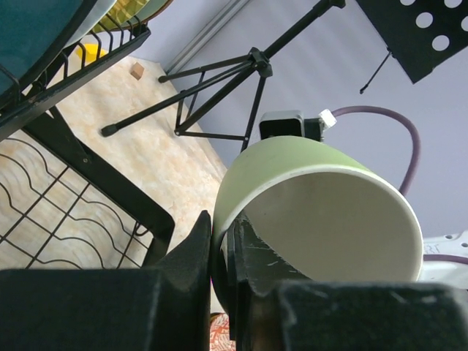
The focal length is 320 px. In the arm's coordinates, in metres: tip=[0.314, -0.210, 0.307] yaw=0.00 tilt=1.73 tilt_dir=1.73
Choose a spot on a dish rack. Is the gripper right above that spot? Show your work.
Dish rack: at (24, 204)
Where the gripper would land: (224, 216)
Offset right in the picture ≈ -0.068 m
Offset up in the picture ≈ 0.169 m
Picture right, in the arm's axes = (cos(yaw), sin(yaw)) = (cos(0.00), sin(0.00)) = (1.000, 0.000)
Picture up, in the arm's axes = (-sin(yaw), cos(yaw)) = (0.000, 1.000)
Move = offset right × picture right + offset up × picture up = -0.068 × (1.000, 0.000) + 0.169 × (0.000, 1.000) = (-0.068, 0.169) m
Goal = tip + move = (0.314, -0.210) + (-0.068, 0.169) = (0.246, -0.041) m
Length of the move = √((-0.068)² + 0.169²) = 0.182 m
Lined up (within 0.02 m)? 0.182 ≥ 0.02, so no
